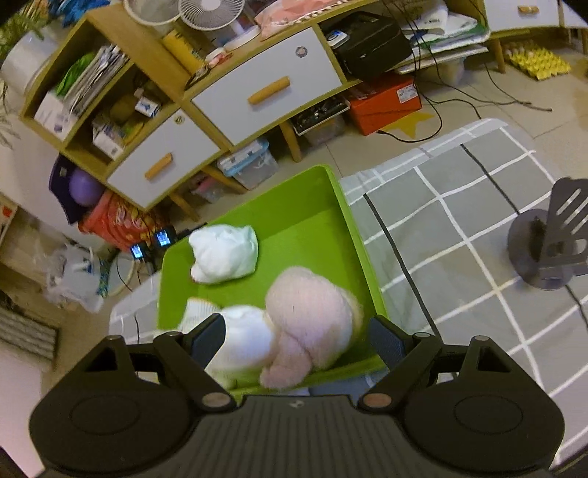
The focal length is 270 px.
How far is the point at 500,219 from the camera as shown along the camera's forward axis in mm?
219

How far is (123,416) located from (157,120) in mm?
802

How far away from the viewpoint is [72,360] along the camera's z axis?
1237mm

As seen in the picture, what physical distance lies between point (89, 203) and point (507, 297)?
119.1cm

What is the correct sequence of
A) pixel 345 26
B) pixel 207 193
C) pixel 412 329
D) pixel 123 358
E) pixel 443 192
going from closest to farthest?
pixel 123 358 → pixel 412 329 → pixel 443 192 → pixel 345 26 → pixel 207 193

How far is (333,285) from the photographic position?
0.21 meters

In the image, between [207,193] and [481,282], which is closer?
[481,282]

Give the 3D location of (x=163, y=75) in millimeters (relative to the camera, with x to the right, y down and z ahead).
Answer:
(-352, -480, 553)

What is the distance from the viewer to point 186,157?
2.433 feet

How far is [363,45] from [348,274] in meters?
0.60

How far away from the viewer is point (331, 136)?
2.770 feet

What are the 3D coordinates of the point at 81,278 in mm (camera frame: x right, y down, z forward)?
(-1082, 118, 1067)

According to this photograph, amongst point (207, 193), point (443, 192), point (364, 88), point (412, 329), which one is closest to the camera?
point (412, 329)

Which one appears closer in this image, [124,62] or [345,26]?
[124,62]

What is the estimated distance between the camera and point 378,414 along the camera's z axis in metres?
0.05

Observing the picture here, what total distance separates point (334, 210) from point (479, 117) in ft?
2.30

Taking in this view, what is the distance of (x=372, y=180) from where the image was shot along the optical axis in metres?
0.32

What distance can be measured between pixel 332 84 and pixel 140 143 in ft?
1.88

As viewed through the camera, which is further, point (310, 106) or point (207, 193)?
point (207, 193)

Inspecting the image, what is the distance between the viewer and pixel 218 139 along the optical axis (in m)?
0.72

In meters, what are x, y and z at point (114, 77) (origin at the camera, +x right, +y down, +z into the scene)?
(-0.456, -0.446, 0.464)

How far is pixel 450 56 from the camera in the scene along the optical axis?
1.762 ft

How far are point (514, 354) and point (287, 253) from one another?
0.27 meters
